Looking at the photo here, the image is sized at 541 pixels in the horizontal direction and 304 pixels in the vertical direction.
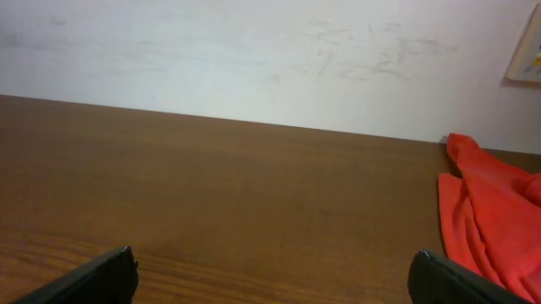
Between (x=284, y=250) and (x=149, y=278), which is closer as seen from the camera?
(x=149, y=278)

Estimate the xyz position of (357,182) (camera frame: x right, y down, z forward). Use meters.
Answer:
(0.135, 0.048, 0.455)

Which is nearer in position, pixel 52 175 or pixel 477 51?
pixel 52 175

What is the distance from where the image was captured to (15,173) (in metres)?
0.433

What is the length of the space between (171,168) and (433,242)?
0.380 metres

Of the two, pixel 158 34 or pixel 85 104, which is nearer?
pixel 158 34

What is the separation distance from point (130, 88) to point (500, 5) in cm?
70.5

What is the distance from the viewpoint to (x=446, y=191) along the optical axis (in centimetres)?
43.5

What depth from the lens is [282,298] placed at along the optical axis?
27.6 cm

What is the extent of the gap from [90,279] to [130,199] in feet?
1.159

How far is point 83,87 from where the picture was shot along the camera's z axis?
2.194 feet

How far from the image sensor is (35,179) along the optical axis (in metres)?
0.422

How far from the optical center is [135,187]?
0.418 m

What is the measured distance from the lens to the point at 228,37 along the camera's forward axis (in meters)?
0.566

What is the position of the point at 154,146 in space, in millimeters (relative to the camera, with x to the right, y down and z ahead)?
(-208, -10, 528)

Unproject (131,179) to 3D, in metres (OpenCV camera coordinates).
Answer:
(-0.206, 0.040, 0.436)

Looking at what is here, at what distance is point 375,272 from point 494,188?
26.7 centimetres

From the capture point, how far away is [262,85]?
0.601 metres

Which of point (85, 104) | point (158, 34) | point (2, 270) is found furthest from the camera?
point (85, 104)

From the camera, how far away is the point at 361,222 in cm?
37.5

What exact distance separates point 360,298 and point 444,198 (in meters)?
0.229

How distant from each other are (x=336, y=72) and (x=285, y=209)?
0.305m

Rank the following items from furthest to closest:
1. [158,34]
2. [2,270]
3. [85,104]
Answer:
1. [85,104]
2. [158,34]
3. [2,270]
